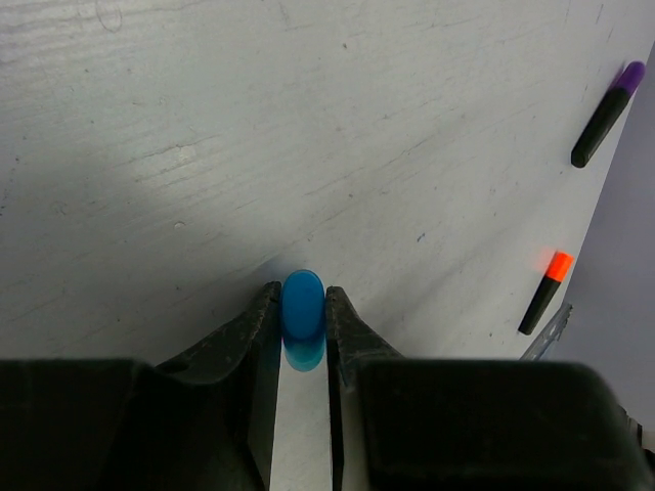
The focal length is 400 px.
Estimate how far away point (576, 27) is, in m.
0.260
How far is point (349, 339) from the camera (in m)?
0.092
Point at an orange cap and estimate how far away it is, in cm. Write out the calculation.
Pixel: (563, 260)
Edges: (553, 278), (565, 254)
Size in pixels = √((565 − 553)² + (278 − 254)²) = 27 px
True size ≈ 3.2 cm
Distance from the camera = focal length × true size ÷ size in pixels = 400 × 3.2 ÷ 27 = 47.4 cm
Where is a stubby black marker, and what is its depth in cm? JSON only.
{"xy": [615, 101], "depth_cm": 35.7}
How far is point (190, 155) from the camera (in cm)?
10.8
